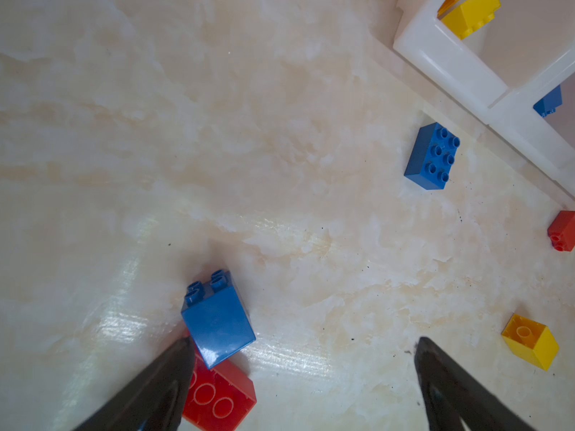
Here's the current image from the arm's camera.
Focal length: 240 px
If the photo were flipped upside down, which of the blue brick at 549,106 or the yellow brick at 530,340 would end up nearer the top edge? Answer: The yellow brick.
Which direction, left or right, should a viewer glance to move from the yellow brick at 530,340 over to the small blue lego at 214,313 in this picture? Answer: Left.
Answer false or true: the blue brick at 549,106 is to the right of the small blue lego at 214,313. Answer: True.
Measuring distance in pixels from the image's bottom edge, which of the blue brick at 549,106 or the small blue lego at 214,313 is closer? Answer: The small blue lego.
